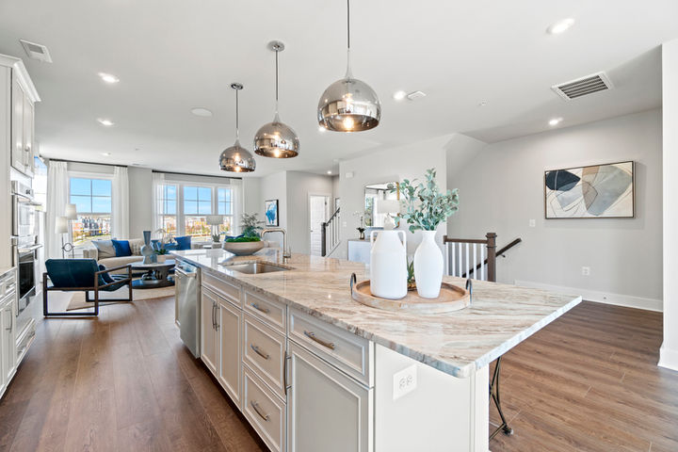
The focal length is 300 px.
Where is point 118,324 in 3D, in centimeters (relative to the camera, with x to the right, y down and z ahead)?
(-259, 115, 353)

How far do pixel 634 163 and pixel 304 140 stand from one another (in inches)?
182

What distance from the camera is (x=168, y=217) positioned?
8.08 metres

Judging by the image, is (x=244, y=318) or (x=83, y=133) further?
(x=83, y=133)

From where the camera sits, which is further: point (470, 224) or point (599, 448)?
point (470, 224)

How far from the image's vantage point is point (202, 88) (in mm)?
3131

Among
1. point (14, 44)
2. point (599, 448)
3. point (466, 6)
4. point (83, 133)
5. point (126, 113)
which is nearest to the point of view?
point (599, 448)

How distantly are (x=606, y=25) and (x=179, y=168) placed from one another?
8084mm

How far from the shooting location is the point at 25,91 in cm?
259

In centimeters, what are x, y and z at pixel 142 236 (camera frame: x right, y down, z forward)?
(-497, 27, 763)

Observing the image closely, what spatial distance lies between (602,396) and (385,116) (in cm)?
341

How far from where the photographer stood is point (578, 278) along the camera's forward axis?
14.4 ft

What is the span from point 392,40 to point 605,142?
3.75m

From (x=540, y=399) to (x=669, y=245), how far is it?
1.63 metres

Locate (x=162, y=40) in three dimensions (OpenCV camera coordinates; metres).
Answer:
(-1.34, -1.40, 2.29)

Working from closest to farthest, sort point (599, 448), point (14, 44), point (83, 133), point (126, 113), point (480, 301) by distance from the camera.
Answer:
point (480, 301) → point (599, 448) → point (14, 44) → point (126, 113) → point (83, 133)

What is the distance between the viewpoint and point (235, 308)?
1820 millimetres

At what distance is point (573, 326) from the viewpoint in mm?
3332

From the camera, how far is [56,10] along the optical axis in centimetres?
195

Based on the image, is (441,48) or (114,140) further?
(114,140)

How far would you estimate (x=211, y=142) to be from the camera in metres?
5.20

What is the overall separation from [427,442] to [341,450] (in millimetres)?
322

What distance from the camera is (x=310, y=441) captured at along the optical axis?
3.95 feet
